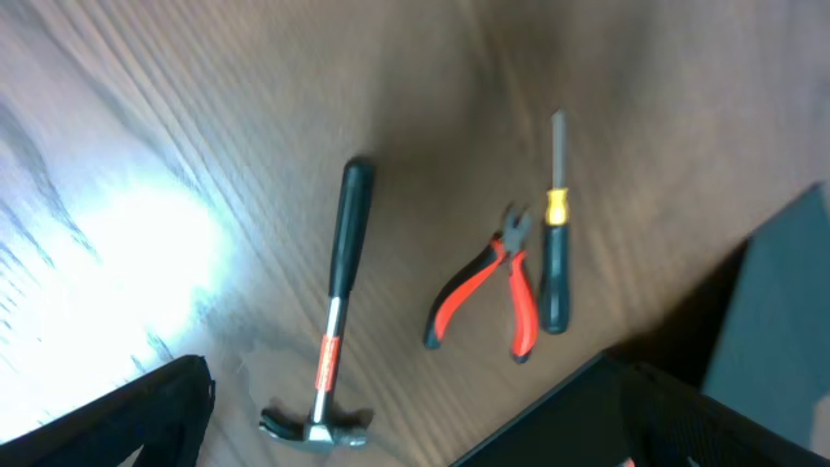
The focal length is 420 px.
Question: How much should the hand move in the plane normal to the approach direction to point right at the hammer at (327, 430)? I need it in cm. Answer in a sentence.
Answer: The in-plane displacement from the gripper axis to the hammer at (327, 430) amounts to 5.6 cm to the left and 15.1 cm down.

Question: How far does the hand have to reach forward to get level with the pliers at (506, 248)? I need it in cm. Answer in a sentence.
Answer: Along where the gripper points, the separation between its tips and the pliers at (506, 248) is 17.9 cm.

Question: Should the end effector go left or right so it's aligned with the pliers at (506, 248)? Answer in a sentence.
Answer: Relative to the end effector, the pliers at (506, 248) falls on the right.

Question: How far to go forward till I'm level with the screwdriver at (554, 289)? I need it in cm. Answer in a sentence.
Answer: The approach depth from the fingertips to the screwdriver at (554, 289) is about 16.7 cm.

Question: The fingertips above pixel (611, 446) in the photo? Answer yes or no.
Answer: Yes.

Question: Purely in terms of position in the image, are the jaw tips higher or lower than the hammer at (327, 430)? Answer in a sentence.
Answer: In the image, the jaw tips appear higher than the hammer at (327, 430).

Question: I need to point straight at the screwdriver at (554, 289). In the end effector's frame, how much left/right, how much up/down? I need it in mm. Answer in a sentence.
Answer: To line the gripper up with the screwdriver at (554, 289) in its own frame, it should move 92 mm to the right and 86 mm down.

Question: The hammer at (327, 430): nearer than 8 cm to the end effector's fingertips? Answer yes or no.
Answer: No.

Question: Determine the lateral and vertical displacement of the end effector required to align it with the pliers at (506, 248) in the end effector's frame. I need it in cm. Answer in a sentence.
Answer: Aligning the claw with the pliers at (506, 248) in the gripper's own frame takes 5.9 cm to the right and 6.0 cm down.

